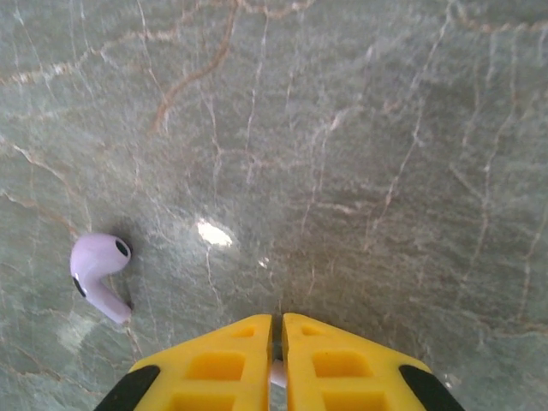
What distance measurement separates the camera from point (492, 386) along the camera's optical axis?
0.249 ft

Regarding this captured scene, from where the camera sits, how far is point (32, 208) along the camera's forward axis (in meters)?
0.121

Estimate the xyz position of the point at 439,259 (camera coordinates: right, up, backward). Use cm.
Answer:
(3.5, -1.2, -7.3)

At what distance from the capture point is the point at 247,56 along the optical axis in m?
0.076

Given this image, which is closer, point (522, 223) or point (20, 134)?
point (522, 223)

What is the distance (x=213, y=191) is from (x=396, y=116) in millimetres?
49

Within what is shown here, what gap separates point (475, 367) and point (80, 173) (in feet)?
0.401

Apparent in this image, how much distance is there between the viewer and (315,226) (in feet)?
0.267

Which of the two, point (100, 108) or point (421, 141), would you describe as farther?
point (100, 108)

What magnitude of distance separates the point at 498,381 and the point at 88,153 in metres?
0.125

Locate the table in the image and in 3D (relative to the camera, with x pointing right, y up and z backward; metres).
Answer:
[385,128], at (0.023, 0.015, -0.069)

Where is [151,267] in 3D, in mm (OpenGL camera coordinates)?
(-40, -21, -106)

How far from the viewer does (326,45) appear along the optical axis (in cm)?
6.9

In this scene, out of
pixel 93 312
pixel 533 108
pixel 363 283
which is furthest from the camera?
pixel 93 312

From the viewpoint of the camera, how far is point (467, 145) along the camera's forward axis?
0.213 feet

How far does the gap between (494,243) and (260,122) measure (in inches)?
2.23

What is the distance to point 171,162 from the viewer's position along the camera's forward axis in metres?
0.092

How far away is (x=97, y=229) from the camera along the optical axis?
11.1 centimetres
